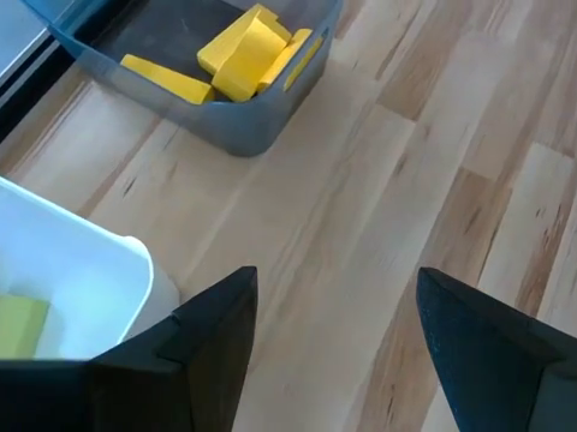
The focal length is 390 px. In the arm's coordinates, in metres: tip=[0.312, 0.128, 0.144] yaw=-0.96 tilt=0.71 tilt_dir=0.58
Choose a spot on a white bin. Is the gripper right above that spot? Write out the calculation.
White bin: at (66, 259)
Where the gripper would land: (320, 332)
Error right in the picture ≈ -0.171 m
Error up in the picture ≈ 0.047 m
Picture right, in the arm's axes = (cos(yaw), sin(yaw)) = (cos(-0.96), sin(-0.96)) = (0.574, -0.819)
Picture up, in the arm's axes = (-sin(yaw), cos(yaw)) = (0.819, 0.574)
Move = error right × picture right + error up × picture up = -0.171 × (0.574, -0.819) + 0.047 × (0.819, 0.574) = (-0.060, 0.167) m
Target = tip + move = (0.312, 0.128) + (-0.060, 0.167) = (0.252, 0.295) m
Distance to move = √((-0.060)² + 0.167²) = 0.177 m
Lined up (within 0.02 m)? 0.177 ≥ 0.02, so no
